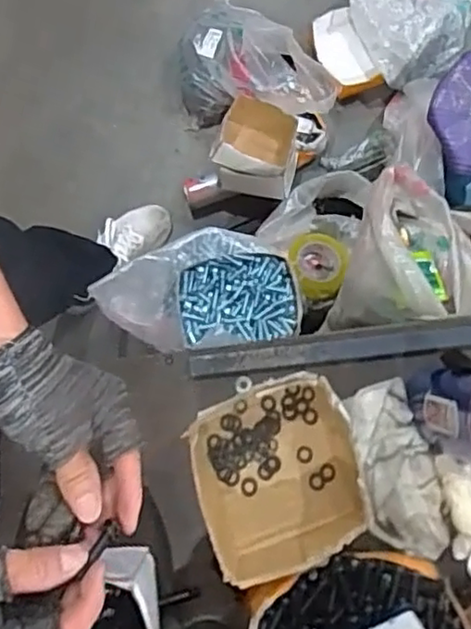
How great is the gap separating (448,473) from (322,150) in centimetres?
82.2

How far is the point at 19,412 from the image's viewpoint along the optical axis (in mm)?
446

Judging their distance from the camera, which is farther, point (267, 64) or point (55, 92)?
point (55, 92)

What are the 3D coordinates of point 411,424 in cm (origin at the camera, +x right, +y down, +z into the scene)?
(16.5, 9.4, 63.6)

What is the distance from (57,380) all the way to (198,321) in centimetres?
53.5

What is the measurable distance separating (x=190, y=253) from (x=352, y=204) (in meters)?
0.374

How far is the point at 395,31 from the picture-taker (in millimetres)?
1250

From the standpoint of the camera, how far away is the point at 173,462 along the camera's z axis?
2.198 feet

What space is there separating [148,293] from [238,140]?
0.403 metres

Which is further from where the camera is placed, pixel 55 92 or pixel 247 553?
pixel 55 92

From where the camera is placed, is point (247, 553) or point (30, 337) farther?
point (247, 553)

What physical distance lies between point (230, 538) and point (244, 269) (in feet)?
1.342

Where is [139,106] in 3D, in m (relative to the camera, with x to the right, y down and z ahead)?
(-0.229, -0.490, 1.431)

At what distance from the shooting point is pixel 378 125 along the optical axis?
1.319 meters

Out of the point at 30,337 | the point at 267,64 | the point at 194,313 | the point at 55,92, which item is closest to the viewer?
the point at 30,337

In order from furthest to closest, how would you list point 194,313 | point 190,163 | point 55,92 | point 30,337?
point 55,92
point 190,163
point 194,313
point 30,337

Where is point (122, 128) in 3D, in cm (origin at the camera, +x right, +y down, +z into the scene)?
(-26.2, -43.0, 141.3)

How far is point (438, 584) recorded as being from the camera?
23.65 inches

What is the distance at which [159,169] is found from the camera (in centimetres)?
132.9

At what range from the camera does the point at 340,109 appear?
1355 mm

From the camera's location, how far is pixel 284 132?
1.200 metres

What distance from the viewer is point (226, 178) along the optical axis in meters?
1.221

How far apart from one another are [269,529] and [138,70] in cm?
114.5
